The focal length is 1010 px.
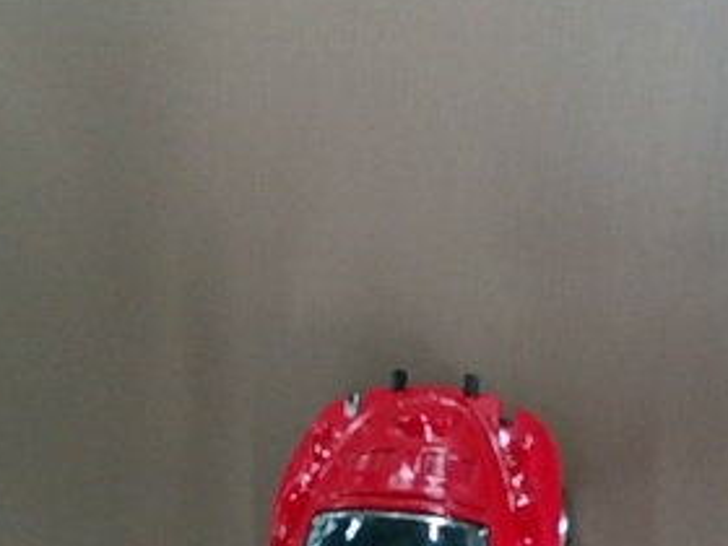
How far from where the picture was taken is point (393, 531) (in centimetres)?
13.3

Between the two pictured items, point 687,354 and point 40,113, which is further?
point 40,113

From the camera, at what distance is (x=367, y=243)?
0.168 m

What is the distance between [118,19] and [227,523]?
0.090m

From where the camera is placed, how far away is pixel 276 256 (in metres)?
0.174

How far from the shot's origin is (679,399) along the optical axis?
0.499 ft

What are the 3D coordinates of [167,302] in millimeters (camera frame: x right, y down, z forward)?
(-34, 6, 182)

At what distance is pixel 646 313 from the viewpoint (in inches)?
6.03

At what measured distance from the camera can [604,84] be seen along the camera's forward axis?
154 mm

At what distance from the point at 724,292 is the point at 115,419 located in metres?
0.109

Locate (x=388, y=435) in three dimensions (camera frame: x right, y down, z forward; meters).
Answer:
(0.004, 0.023, 0.142)

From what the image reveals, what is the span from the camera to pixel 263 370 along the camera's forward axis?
17.6cm

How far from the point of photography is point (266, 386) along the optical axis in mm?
176

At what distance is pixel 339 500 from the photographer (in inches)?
5.39

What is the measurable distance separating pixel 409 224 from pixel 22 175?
0.243 feet

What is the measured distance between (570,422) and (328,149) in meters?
0.060

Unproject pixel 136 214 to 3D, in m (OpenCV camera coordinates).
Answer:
(-0.039, -0.010, 0.183)

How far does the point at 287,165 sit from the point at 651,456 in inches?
3.02

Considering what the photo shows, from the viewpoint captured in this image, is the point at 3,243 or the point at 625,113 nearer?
the point at 625,113

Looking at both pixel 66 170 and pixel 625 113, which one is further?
pixel 66 170

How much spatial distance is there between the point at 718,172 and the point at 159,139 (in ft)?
0.310
